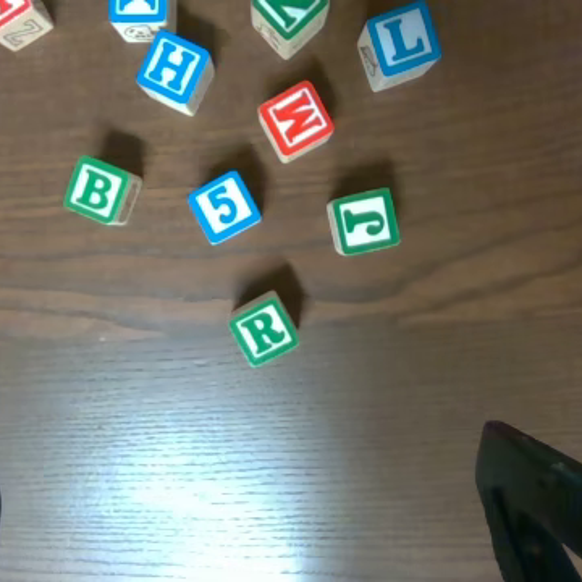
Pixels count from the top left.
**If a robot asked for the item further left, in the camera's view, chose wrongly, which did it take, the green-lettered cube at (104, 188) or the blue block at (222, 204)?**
the blue block

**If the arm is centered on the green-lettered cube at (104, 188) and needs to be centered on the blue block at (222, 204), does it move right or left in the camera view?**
right

